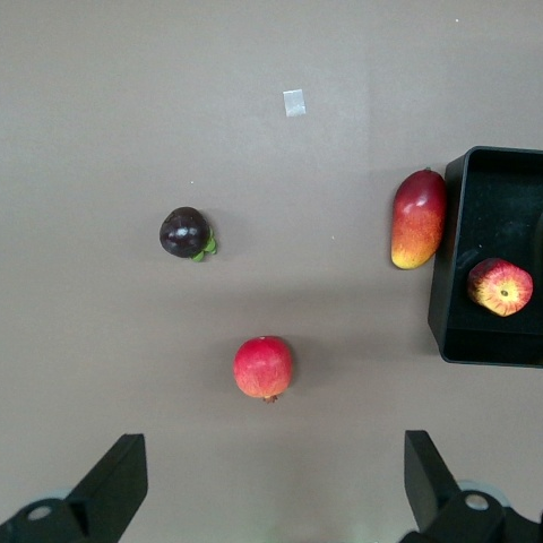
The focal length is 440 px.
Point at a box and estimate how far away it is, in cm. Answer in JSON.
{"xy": [507, 192], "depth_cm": 56.0}
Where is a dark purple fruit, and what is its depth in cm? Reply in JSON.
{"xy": [184, 234], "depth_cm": 52.2}
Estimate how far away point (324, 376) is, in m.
0.61
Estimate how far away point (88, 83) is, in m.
0.54
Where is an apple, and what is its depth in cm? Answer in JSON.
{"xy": [499, 285], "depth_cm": 51.8}
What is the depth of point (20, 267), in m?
0.58
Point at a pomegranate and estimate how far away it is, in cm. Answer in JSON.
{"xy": [263, 361], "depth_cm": 54.2}
